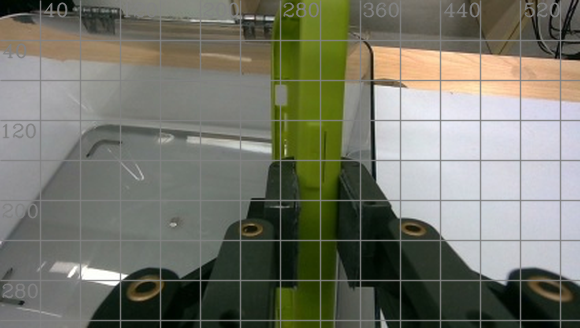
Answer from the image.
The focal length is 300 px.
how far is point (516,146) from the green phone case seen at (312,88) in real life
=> Roughly 23.9 cm.
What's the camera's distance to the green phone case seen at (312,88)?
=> Roughly 7.3 cm.
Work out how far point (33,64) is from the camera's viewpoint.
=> Roughly 31.8 cm.
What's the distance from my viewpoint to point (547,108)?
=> Roughly 25.8 cm.
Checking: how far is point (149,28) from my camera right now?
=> Roughly 18.3 cm.
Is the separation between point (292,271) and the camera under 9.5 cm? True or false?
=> True.
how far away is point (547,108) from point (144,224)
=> Roughly 34.3 cm.
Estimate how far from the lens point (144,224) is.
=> Roughly 20.5 cm.
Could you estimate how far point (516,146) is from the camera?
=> Roughly 23.5 cm.
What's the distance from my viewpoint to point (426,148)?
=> Roughly 23.7 cm.
